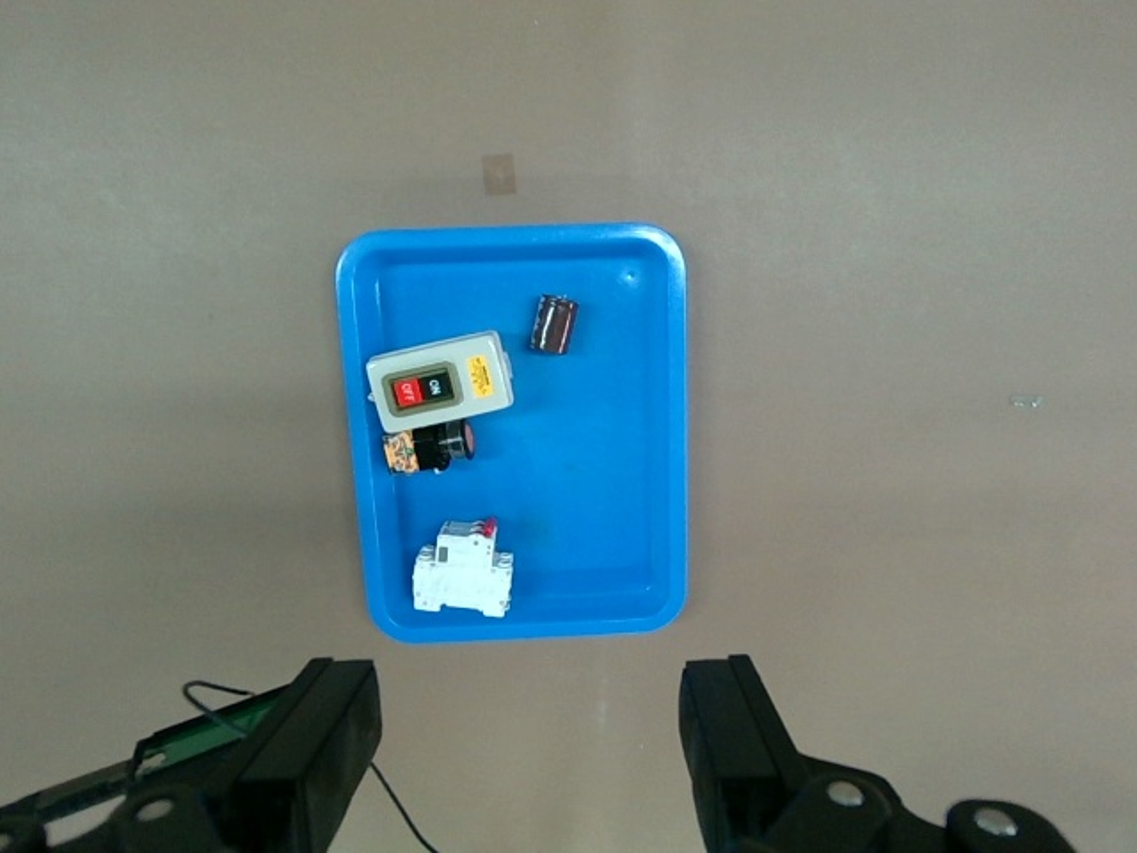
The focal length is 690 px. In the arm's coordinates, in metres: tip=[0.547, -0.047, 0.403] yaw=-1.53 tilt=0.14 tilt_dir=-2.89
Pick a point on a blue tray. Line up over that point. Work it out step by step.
Blue tray: pixel (578, 470)
Spot straight below the gripper: (547, 401)
Error right in the image ≈ 0.025 m
Error up in the image ≈ -0.059 m
Image right, in the arm's axes = (cos(yaw), sin(yaw)) = (cos(-1.53), sin(-1.53)) = (0.041, -0.999)
Image up, in the arm's axes = (-sin(yaw), cos(yaw)) = (0.999, 0.041)
Move = error right × image right + error up × image up = 0.025 × (0.041, -0.999) + (-0.059) × (0.999, 0.041) = (-0.058, -0.027) m
Target = tip + move = (0.547, -0.047) + (-0.058, -0.027) = (0.489, -0.074) m
Distance to move = √((-0.058)² + (-0.027)²) = 0.064 m
Lined up before the move (within 0.02 m)? 0.064 ≥ 0.02, so no
